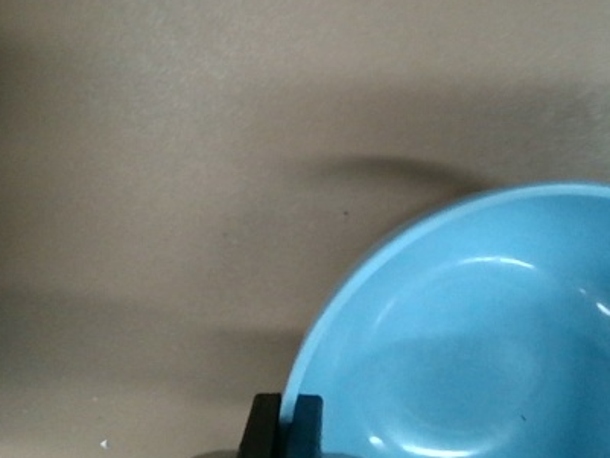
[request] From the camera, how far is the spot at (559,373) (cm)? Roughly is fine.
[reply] approx. 18 centimetres
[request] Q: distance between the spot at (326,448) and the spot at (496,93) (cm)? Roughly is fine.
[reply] approx. 12 centimetres
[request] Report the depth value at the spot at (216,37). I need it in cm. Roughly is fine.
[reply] approx. 18 centimetres
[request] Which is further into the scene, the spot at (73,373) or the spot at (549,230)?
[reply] the spot at (73,373)
